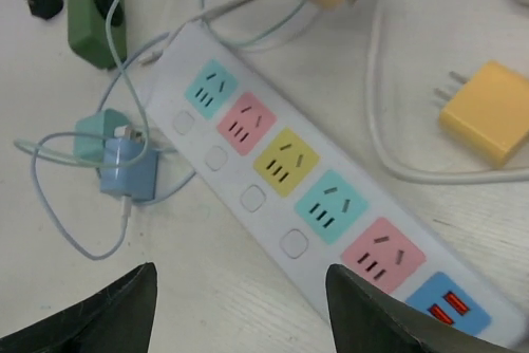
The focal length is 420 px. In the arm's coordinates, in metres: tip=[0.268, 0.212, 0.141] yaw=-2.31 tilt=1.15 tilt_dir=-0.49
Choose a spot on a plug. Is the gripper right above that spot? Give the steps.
Plug: at (497, 107)
Spot straight below the gripper: (345, 290)
Error right in the image ≈ 0.093 m
Error up in the image ≈ 0.091 m
Image right, in the arm's axes = (cos(yaw), sin(yaw)) = (cos(-2.31), sin(-2.31)) = (-0.674, -0.739)
Image up, in the arm's axes = (-sin(yaw), cos(yaw)) = (0.739, -0.674)
Move = error right * image right + error up * image up = 0.093 * (-0.674, -0.739) + 0.091 * (0.739, -0.674) = (0.005, -0.130) m
Goal = tip + move = (0.268, 0.212) + (0.005, -0.130) = (0.273, 0.082) m
Distance to move = sqrt(0.005^2 + (-0.130)^2) = 0.130 m
Lined up (within 0.02 m)? 0.130 >= 0.02, so no
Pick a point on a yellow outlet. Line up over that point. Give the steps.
Yellow outlet: at (284, 164)
Spot straight below the gripper: (345, 290)
Error right in the image ≈ -0.024 m
Error up in the image ≈ 0.077 m
Image right, in the arm's axes = (cos(yaw), sin(yaw)) = (cos(-2.31), sin(-2.31)) = (-0.674, -0.739)
Image up, in the arm's axes = (-sin(yaw), cos(yaw)) = (0.739, -0.674)
Move = error right * image right + error up * image up = -0.024 * (-0.674, -0.739) + 0.077 * (0.739, -0.674) = (0.073, -0.034) m
Goal = tip + move = (0.268, 0.212) + (0.073, -0.034) = (0.341, 0.178) m
Distance to move = sqrt(0.073^2 + (-0.034)^2) = 0.081 m
Lined up before the move (within 0.02 m)? 0.081 >= 0.02, so no
